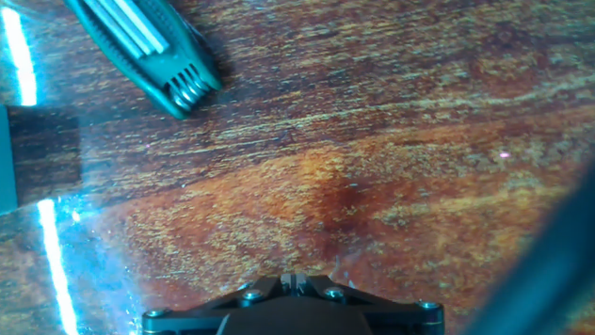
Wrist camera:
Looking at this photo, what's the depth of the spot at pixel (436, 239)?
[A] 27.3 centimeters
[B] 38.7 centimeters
A
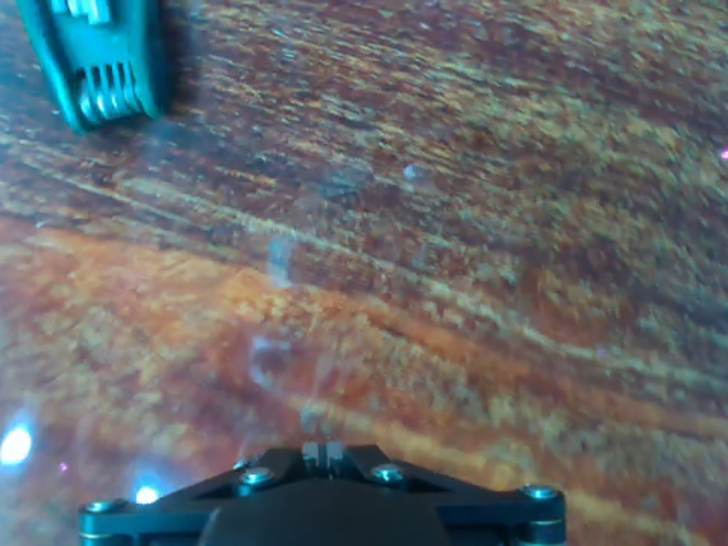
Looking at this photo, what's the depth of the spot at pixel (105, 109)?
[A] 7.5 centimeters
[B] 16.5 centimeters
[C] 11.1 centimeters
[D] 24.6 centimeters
D
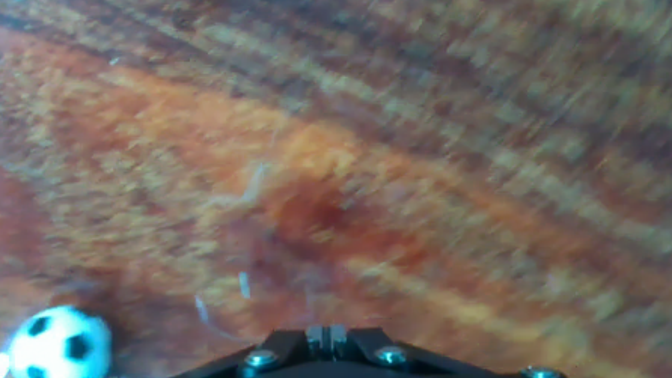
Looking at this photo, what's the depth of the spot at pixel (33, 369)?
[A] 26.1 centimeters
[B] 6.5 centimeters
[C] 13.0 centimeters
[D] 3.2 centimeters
A
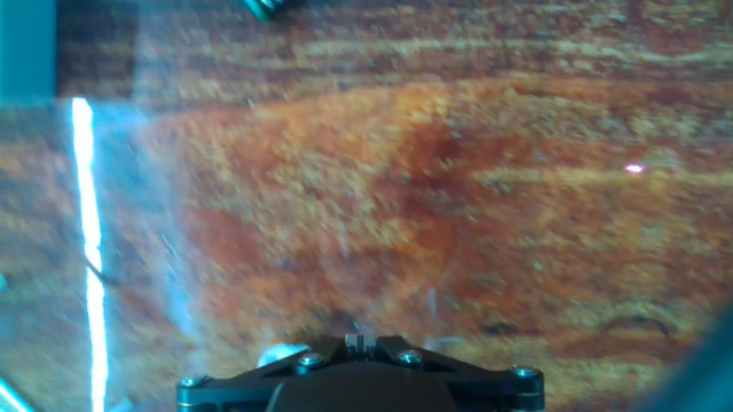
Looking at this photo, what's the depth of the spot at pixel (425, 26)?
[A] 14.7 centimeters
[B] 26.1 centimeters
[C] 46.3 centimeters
B
